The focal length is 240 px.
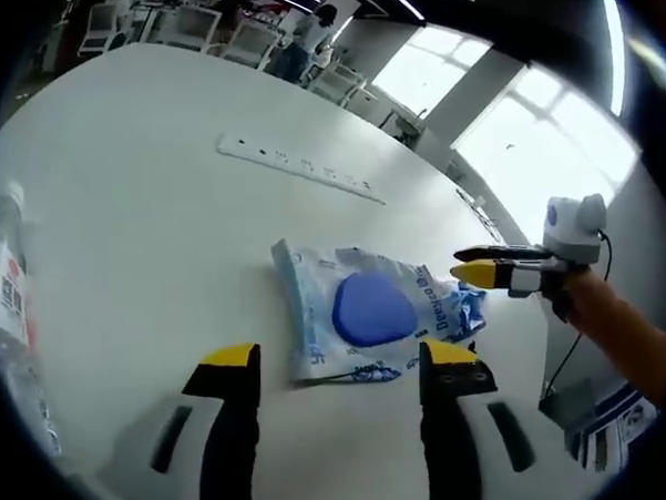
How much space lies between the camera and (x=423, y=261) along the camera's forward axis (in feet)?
1.165

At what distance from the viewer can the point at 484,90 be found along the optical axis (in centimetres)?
183.3

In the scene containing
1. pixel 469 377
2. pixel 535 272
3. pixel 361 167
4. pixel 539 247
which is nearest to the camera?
pixel 469 377

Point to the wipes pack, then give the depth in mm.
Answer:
[367, 308], 203 mm

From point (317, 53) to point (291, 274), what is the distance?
10.546 ft

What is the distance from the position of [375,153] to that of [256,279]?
533 mm

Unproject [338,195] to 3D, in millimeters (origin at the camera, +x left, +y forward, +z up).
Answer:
(-8, 325, 77)

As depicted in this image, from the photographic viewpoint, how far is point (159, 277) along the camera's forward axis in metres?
0.125

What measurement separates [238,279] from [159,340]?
3.02 inches

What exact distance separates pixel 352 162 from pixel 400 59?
4.177 m

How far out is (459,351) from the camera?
0.295ft

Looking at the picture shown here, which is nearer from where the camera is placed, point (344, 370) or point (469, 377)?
point (469, 377)

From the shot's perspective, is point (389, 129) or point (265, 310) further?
point (389, 129)

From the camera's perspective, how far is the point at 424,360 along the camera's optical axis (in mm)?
96

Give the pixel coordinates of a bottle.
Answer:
[3, 302]

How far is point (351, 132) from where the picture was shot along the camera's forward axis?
1.973 feet

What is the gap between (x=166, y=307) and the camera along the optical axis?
118 millimetres

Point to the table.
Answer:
(144, 167)

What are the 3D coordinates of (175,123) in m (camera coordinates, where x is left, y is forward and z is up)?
(0.206, 0.218, 0.161)

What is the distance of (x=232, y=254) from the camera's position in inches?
6.79

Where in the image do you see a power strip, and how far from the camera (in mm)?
[301,167], 315 mm
